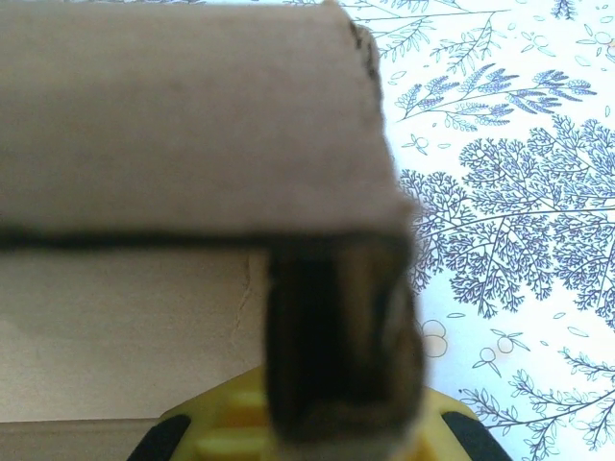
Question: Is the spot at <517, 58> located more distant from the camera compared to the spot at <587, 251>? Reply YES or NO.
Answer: YES

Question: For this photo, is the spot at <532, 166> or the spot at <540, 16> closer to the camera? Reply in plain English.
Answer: The spot at <532, 166> is in front.

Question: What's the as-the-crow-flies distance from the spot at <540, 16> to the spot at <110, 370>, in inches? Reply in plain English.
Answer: Looks like 11.0 in.

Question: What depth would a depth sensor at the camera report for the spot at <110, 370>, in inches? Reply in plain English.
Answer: Somewhere near 5.6 in.

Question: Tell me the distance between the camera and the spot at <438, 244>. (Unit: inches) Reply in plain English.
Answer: About 6.5 in from the camera.

